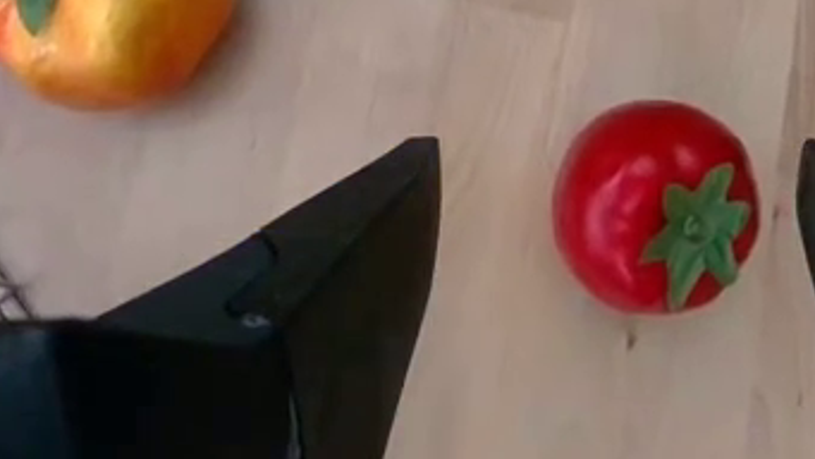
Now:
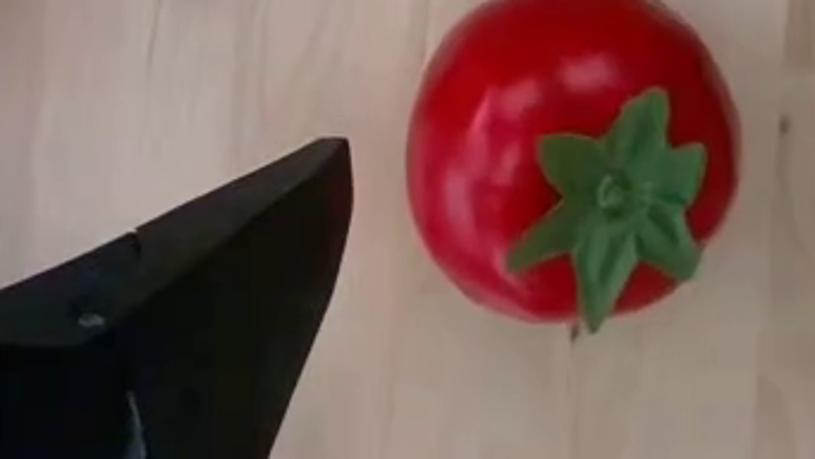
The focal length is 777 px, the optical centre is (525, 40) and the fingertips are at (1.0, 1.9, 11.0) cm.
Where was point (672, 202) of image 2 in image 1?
[726, 236]
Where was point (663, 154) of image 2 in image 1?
[722, 205]
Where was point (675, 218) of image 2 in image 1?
[726, 246]
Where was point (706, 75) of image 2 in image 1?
[746, 163]
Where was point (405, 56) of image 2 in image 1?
[536, 137]
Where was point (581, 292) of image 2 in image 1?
[671, 286]
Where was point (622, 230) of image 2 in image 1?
[697, 250]
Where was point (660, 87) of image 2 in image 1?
[729, 163]
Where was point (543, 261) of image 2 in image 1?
[651, 263]
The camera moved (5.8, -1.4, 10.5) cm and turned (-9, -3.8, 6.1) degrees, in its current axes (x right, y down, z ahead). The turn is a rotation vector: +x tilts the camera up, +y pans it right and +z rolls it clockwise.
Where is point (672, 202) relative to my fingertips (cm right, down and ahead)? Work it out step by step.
Match in image 1: (726, 236)
Lens distortion: small
Corrected for the turn = (726, 236) rotated by (9, 3.8, -6.1) degrees = (790, 88)
Shift in x = 790 − 672 = 118 px
Pixels from centre = 790 − 525 = 265 px
Depth = (focal length × move right − pixels from centre × move ahead) / shift = (777 × 5.8 − 265 × 10.5) / 118 = (4506.6 − 2782.5) / 118 = 1724.1 / 118 = 14.6 cm
Right of the camera = (x − centre x) × depth / focal length = (672 − 525) × 14.6 / 777 = 2.8 cm
Down from the camera = (y − centre y) × depth / focal length = (202 − 40) × 14.6 / 777 = 3.0 cm
Offset = (right, down, depth) − fingertips = (2.8, 3.0, 14.6) − (1.0, 1.9, 11.0) = (1.8, 1.1, 3.6) cm
Would the fingertips close on that exact spot? no
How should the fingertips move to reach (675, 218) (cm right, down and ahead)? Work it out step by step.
Match in image 1: (726, 246)
Lens distortion: small
Corrected for the turn = (726, 246) rotated by (9, 3.8, -6.1) degrees = (790, 98)
Shift in y = 98 − 218 = -120 px
Pixels from centre = 98 − 40 = 58 px
Depth = (focal length × move down − pixels from centre × move ahead) / shift = (777 × (-1.4) − 58 × 10.5) / (-120) = (-1087.8 − 609) / (-120) = -1696.8 / (-120) = 14.1 cm
Right of the camera = (x − centre x) × depth / focal length = (675 − 525) × 14.1 / 777 = 2.7 cm
Down from the camera = (y − centre y) × depth / focal length = (218 − 40) × 14.1 / 777 = 3.2 cm
Offset = (right, down, depth) − fingertips = (2.7, 3.2, 14.1) − (1.0, 1.9, 11.0) = (1.7, 1.3, 3.1) cm
Would the fingertips close on that exact spot? no
